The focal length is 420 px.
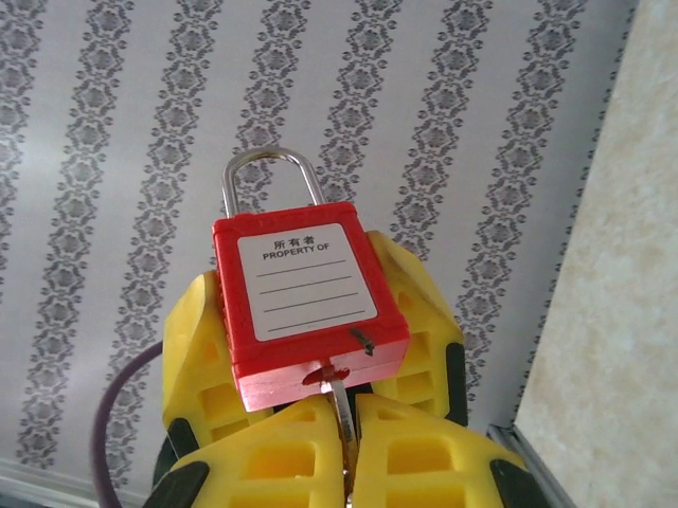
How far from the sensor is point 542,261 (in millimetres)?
652

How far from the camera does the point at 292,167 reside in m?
0.655

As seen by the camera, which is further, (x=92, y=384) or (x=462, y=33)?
(x=92, y=384)

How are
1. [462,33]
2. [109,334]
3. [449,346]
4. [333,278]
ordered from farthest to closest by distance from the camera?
[109,334]
[462,33]
[449,346]
[333,278]

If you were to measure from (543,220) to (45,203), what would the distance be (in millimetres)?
806

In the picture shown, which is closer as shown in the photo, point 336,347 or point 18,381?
point 336,347

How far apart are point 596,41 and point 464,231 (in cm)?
34.3

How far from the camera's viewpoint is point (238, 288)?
0.310ft

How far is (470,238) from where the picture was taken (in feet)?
2.153

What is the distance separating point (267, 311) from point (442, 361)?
0.056 metres

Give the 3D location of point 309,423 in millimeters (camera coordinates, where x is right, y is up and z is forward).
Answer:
(-5, -30, 76)

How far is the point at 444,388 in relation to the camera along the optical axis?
12.3 cm

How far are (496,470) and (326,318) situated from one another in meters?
0.044

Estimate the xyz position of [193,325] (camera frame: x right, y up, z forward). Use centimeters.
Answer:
(-3.6, -1.7, 10.3)

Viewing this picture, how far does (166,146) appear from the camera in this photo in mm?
661

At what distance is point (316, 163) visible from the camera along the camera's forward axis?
2.164 feet

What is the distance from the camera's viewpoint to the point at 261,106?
0.650 m
